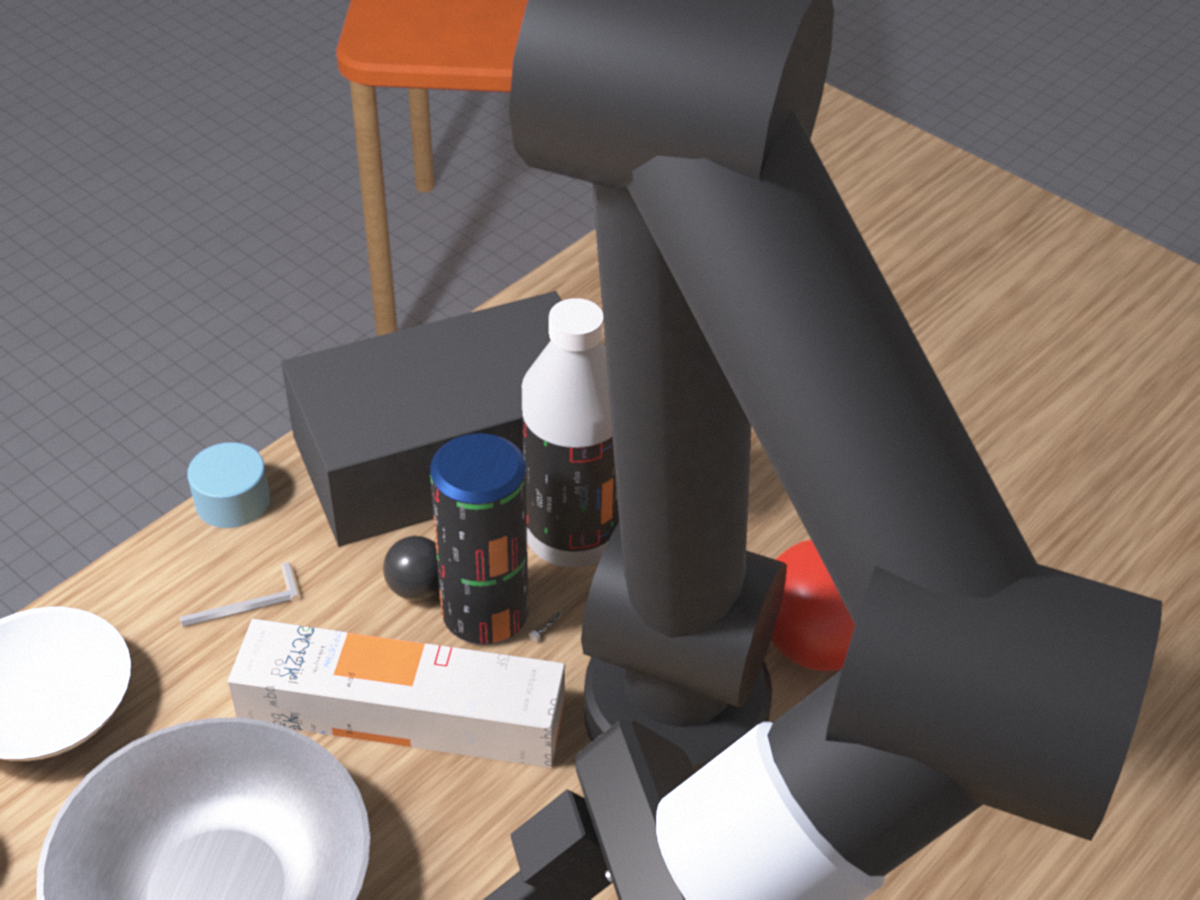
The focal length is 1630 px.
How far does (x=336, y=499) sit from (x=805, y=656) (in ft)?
0.986

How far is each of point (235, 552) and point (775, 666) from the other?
345 mm

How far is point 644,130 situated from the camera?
53.0 centimetres

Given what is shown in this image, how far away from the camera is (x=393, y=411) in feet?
3.343

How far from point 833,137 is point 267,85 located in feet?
4.789

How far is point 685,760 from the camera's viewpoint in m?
0.625

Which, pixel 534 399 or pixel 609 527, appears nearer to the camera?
pixel 534 399

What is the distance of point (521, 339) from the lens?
3.504 ft

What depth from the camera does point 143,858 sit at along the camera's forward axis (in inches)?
34.34

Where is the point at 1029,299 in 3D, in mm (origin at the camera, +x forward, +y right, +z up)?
(1216, 320, 112)

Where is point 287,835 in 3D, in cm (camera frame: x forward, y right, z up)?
(88.3, -16.9, -20.9)

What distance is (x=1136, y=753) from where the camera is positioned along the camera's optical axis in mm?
937

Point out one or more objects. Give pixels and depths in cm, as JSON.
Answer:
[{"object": "box", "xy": [408, 409], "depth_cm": 102.0}]

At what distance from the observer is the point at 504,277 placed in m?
2.267

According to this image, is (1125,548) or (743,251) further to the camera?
(1125,548)

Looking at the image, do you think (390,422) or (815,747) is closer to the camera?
(815,747)

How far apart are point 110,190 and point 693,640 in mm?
1795

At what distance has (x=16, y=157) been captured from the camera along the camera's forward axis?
243.9 cm
